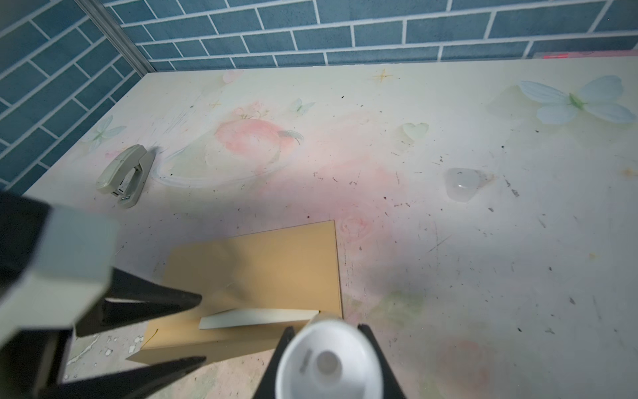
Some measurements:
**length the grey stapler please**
0.092 m, roughly.

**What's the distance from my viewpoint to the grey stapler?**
Somewhere near 0.351 m.

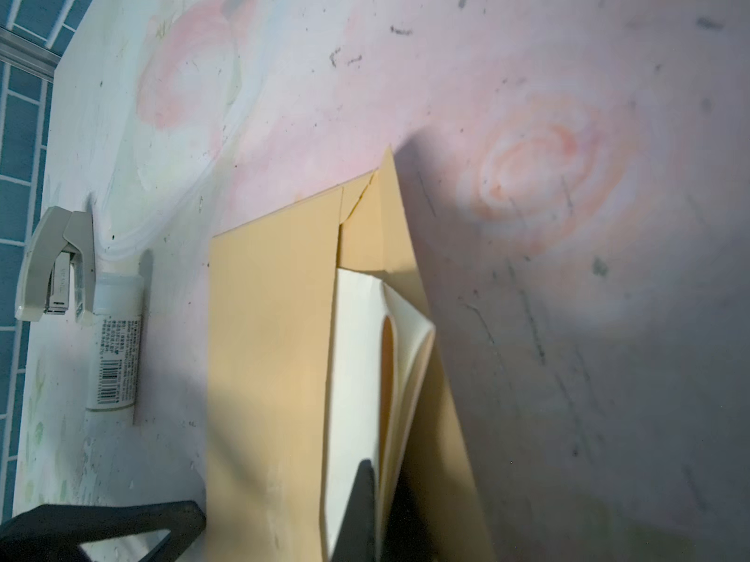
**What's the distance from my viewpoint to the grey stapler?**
Somewhere near 0.283 m.

